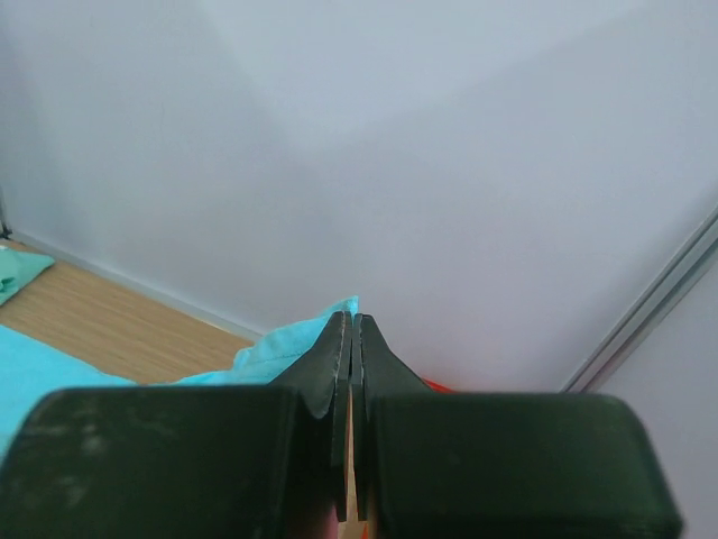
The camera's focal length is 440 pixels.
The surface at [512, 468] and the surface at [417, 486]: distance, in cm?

0.7

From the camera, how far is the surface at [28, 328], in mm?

761

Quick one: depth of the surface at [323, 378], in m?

0.087

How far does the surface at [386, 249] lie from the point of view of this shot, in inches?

28.6

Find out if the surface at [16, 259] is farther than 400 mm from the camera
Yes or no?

yes

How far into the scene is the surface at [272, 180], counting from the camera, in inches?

28.2

